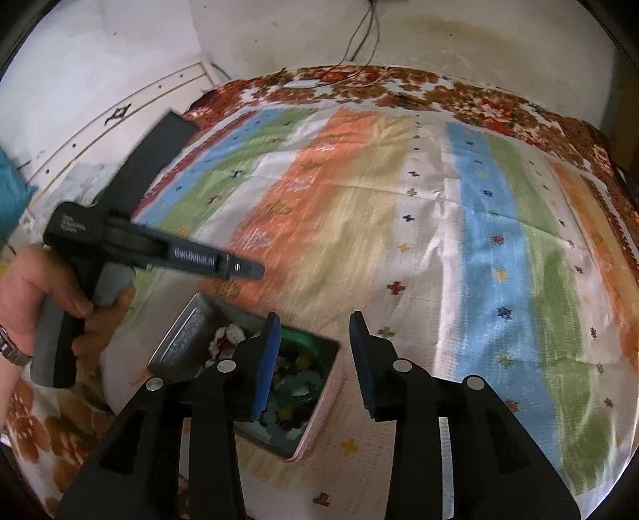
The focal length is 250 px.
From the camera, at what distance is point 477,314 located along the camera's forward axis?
0.226m

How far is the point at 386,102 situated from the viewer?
2.128 ft

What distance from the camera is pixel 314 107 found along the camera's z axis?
0.667 meters

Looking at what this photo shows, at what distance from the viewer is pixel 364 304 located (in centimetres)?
25.4

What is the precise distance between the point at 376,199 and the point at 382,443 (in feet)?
1.040

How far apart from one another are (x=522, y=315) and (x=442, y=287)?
11.6 cm

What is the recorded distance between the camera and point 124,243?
0.323 ft

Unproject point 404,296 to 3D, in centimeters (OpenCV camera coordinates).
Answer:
(9.3, 3.7, 25.3)

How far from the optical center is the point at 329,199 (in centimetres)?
37.1

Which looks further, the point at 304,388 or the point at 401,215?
the point at 401,215

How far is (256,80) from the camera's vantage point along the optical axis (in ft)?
2.961

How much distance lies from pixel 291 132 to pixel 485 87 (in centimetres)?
83.9

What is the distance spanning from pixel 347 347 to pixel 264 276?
0.432ft

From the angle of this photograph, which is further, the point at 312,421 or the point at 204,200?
the point at 204,200

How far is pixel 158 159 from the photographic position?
0.115 m

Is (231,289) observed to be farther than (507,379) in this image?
Yes

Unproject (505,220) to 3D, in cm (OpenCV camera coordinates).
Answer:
(29.6, -6.6, 30.3)
